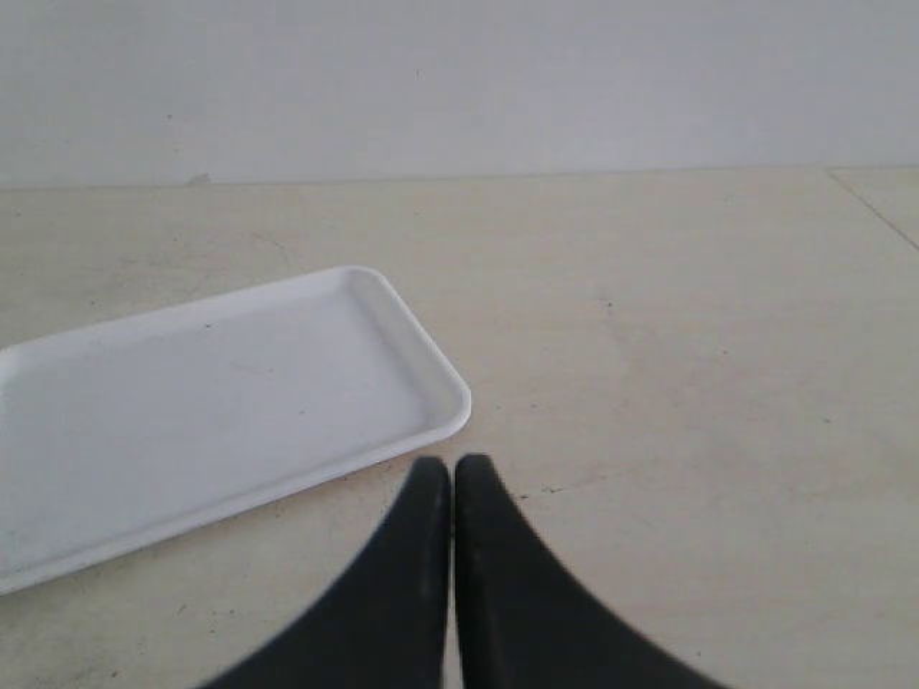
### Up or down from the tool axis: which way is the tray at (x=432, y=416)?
down

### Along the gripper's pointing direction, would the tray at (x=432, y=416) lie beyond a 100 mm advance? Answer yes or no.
yes

